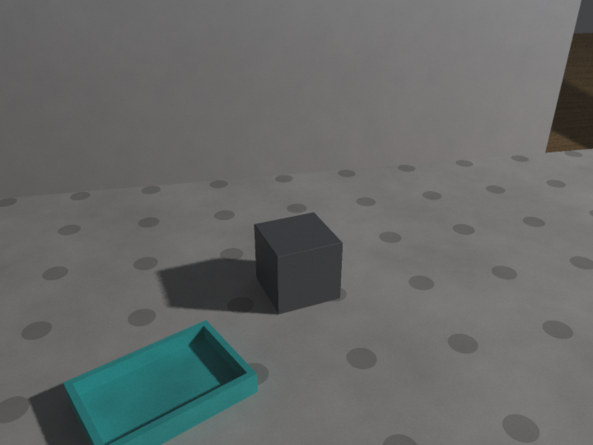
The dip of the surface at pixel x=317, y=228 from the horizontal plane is 0 degrees.
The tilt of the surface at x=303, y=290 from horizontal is 90 degrees.
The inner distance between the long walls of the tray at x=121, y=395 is 4 cm.
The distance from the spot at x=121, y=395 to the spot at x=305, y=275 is 11 cm.
